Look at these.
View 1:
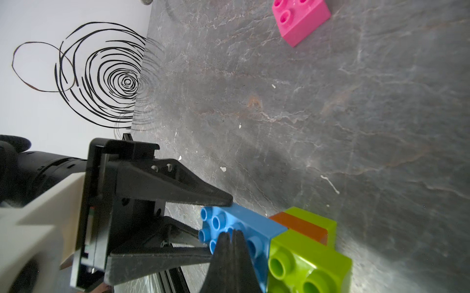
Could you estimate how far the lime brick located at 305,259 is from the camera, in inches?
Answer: about 2.8 inches
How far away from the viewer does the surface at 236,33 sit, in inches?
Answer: about 7.7 inches
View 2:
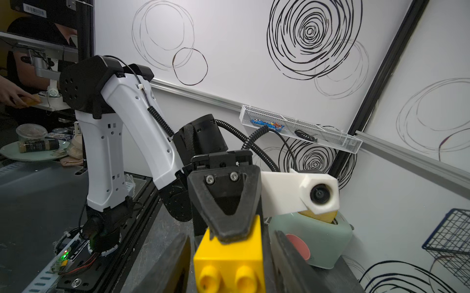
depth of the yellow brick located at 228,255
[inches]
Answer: about 2.9 inches
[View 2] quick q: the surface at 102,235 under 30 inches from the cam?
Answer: yep
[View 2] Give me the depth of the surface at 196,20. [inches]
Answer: about 21.7 inches
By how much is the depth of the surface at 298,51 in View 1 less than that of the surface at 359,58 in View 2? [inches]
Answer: 18.0 inches
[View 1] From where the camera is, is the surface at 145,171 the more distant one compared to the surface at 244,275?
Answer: yep
